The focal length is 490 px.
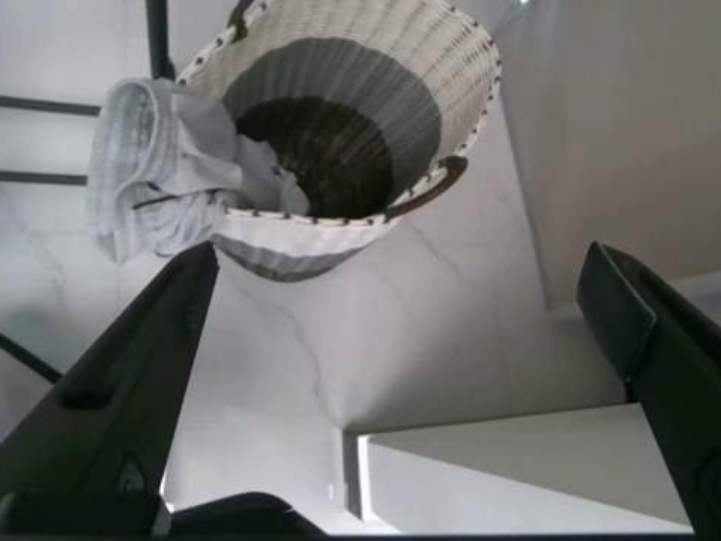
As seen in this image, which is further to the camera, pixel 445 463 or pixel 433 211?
pixel 433 211

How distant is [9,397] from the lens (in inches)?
23.55

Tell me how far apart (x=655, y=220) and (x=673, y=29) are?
385mm

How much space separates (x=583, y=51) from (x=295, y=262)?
0.899 m

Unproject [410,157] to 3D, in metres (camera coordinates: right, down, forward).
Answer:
(0.095, -0.214, 0.916)

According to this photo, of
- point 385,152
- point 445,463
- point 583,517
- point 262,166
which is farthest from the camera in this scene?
point 385,152

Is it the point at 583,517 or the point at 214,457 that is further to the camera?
the point at 214,457

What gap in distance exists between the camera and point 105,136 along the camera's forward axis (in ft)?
1.501

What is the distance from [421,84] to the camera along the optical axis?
84.2 centimetres

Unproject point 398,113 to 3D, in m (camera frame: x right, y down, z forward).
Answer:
(0.073, -0.297, 0.914)

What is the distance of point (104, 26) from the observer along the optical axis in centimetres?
97.4

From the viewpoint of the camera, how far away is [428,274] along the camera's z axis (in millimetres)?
1125

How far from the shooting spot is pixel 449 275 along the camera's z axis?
3.756 feet

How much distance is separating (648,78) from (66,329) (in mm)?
1239

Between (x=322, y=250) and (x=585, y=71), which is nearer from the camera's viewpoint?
(x=322, y=250)

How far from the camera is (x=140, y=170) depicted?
0.460 m

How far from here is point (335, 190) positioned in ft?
3.445

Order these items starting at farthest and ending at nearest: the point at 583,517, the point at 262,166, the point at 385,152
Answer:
the point at 385,152 > the point at 262,166 > the point at 583,517

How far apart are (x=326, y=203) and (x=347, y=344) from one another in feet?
0.993

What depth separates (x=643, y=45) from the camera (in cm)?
101.8

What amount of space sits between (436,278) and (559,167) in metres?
0.424

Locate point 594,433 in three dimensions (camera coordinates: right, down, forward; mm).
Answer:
(386, 269, 792)

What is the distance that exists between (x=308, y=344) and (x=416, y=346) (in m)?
0.247
